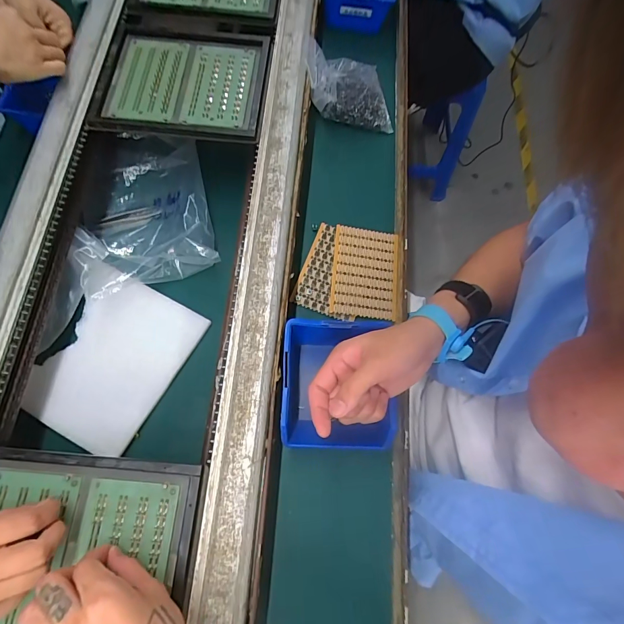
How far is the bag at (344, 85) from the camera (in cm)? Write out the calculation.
Edge pixels: (310, 37), (393, 132)
Actual size ≈ 18.6 cm
Size in pixels = √((393 − 310)² + (132 − 37)²) = 126 px
Focal length ≈ 380 px
Depth = focal length × actual size ÷ size in pixels = 380 × 18.6 ÷ 126 = 56.1 cm
